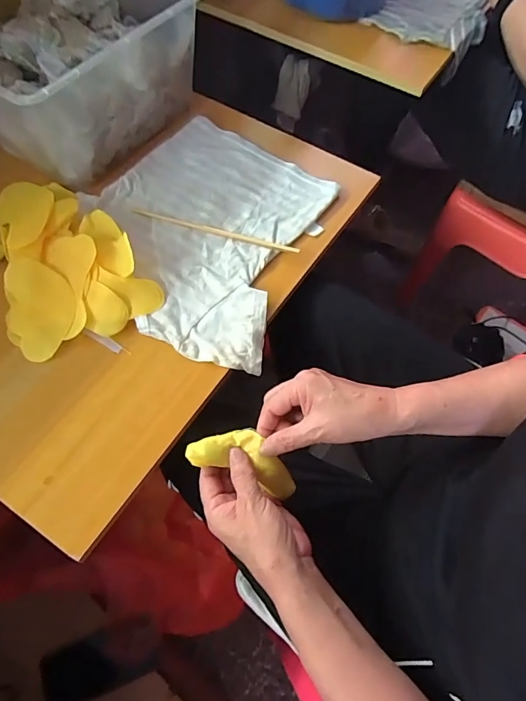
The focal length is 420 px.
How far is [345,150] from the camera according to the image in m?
1.117

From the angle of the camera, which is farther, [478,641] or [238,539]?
[238,539]

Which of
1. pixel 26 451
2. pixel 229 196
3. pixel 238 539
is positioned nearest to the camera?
pixel 238 539

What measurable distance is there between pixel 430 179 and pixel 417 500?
0.999 m

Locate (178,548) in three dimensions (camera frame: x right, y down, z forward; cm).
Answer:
(-14.1, 33.3, 68.2)

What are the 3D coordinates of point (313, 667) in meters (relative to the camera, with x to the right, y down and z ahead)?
(0.038, 0.235, 0.294)

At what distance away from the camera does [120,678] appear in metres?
0.579

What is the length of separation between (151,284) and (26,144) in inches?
9.91

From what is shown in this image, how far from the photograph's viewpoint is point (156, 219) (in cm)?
55.7

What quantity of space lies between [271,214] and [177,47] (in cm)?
26.7

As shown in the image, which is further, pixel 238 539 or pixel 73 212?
pixel 73 212

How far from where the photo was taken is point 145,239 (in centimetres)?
53.8

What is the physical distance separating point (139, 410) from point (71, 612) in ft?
1.314

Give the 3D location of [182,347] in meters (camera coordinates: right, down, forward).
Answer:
(-0.089, -0.001, 0.464)

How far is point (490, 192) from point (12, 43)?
81.6cm

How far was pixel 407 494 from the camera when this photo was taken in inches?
16.29

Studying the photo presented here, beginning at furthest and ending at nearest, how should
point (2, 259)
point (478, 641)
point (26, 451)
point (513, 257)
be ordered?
point (513, 257), point (2, 259), point (26, 451), point (478, 641)

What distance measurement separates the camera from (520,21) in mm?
604

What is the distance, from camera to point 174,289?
1.655 ft

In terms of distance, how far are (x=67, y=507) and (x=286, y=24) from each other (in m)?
0.768

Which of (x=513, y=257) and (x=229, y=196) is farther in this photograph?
(x=513, y=257)

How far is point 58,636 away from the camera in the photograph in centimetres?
59.5

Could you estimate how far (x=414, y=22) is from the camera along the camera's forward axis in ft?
2.290
